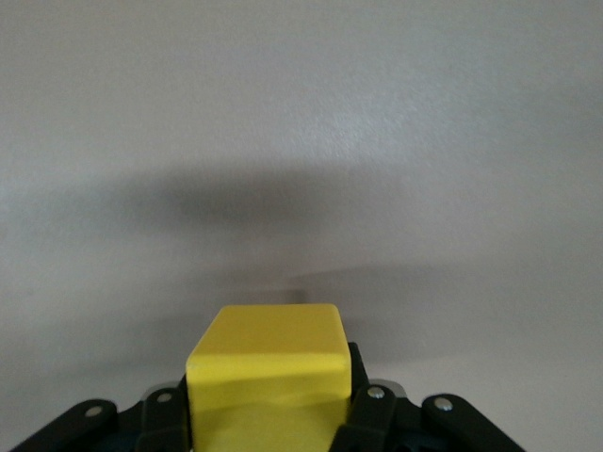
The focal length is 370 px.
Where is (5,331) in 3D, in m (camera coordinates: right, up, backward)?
(-0.160, -0.056, -0.193)

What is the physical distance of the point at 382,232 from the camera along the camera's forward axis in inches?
7.22

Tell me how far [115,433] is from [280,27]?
17.0cm

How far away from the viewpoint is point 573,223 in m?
0.182

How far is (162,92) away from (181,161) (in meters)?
0.033

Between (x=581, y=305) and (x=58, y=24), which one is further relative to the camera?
(x=581, y=305)

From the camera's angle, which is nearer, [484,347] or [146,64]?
[146,64]

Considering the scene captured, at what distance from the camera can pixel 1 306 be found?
19.1 centimetres

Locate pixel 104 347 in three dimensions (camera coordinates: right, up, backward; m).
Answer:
(-0.107, -0.064, -0.194)

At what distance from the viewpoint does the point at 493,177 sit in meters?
0.178

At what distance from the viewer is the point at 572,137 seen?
0.175 meters

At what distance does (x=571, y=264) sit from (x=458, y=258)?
0.058 meters

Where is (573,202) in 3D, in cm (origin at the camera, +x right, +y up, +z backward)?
(13.4, 1.2, -18.0)

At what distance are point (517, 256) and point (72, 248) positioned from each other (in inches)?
8.98

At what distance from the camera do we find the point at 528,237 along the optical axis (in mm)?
183

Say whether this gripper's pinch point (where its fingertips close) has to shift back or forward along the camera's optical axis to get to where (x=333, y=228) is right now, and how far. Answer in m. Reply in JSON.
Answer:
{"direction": "forward", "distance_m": 0.019}

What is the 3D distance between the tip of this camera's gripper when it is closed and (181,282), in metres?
0.066

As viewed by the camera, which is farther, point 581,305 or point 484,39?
point 581,305

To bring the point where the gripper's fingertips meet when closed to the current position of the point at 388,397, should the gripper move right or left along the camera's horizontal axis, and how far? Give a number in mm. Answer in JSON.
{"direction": "right", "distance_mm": 37}

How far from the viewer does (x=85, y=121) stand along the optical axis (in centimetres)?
17.5

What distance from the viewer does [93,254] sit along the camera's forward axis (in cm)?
18.6

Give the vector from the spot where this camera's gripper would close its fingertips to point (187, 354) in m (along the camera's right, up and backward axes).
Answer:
(-0.051, -0.008, -0.031)

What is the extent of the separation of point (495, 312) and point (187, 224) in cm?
16.5

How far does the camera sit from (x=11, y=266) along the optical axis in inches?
7.37

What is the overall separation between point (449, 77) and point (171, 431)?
0.584ft
